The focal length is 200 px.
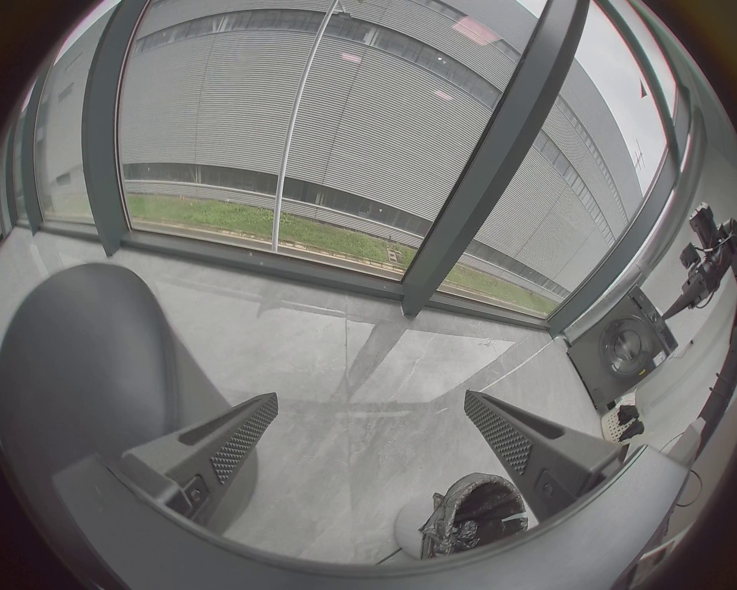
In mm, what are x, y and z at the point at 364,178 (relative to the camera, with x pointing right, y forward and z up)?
(-15, 607, 388)

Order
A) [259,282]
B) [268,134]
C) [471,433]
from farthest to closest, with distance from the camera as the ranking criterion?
[259,282] > [471,433] > [268,134]

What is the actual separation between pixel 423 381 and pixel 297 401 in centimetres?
43.3

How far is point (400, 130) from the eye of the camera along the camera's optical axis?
1.624 feet

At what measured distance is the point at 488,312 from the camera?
42.72 inches

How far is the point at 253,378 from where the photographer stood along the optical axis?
492mm

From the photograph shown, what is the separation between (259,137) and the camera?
46.8 centimetres

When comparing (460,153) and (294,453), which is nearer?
(294,453)

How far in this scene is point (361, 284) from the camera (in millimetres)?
877

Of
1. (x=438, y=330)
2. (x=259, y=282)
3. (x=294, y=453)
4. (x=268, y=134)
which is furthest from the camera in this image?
(x=438, y=330)

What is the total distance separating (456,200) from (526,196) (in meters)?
0.347

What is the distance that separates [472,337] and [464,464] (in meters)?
0.602

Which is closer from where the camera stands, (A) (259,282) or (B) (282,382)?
(B) (282,382)

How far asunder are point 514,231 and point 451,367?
679mm

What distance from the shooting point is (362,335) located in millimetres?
736

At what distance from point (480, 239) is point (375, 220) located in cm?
46.6

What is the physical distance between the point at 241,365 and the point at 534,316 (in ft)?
5.993

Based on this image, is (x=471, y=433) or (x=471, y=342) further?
(x=471, y=342)

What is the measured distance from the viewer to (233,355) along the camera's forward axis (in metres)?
0.512

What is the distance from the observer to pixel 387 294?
0.913m

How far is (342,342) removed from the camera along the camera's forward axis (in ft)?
2.255

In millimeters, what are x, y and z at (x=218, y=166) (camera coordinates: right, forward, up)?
(-513, 500, 437)

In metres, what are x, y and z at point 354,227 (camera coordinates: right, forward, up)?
(-0.057, 0.743, 0.262)
